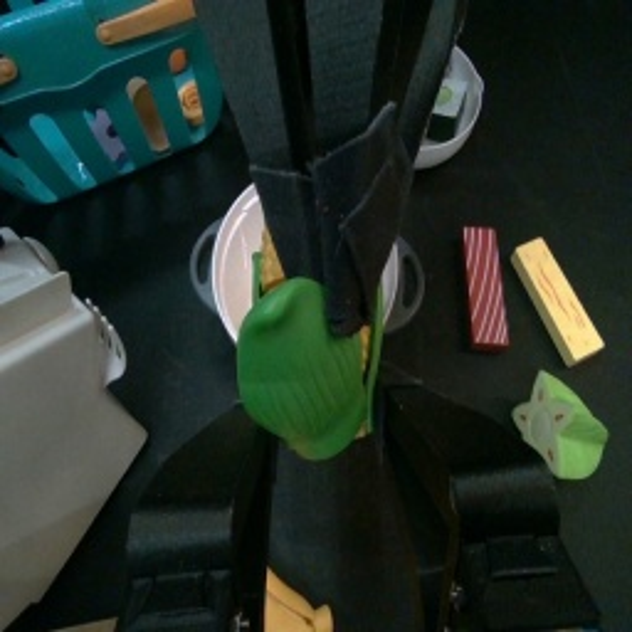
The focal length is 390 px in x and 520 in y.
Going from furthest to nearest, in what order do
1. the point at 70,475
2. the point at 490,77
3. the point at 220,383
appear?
1. the point at 490,77
2. the point at 220,383
3. the point at 70,475

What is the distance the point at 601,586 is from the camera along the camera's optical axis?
20.5 centimetres

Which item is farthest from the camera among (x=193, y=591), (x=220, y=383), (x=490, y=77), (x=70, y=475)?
(x=490, y=77)

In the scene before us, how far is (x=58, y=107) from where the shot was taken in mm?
224

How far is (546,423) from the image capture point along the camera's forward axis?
207 mm

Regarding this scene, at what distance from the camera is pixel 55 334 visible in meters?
0.153

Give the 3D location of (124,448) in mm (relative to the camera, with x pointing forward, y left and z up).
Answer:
(216, 108, -55)

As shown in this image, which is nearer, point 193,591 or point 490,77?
point 193,591

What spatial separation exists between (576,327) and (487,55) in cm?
20.4

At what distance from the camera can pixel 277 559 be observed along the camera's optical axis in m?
0.211

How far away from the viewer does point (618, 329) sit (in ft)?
0.830

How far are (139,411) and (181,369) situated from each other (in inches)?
1.21

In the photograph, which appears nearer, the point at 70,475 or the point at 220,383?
the point at 70,475

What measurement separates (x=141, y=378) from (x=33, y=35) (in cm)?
14.8

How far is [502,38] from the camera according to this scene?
346mm

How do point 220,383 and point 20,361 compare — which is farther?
point 220,383

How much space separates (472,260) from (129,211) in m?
0.247

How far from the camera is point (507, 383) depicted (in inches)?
9.50

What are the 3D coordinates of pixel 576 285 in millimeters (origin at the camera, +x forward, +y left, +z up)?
(264, -179, 17)

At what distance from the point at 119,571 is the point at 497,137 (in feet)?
1.129

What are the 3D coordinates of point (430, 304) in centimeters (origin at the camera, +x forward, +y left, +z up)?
(26.0, -7.6, 0.7)

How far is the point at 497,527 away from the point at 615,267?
27.0 cm

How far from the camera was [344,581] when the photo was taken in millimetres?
207
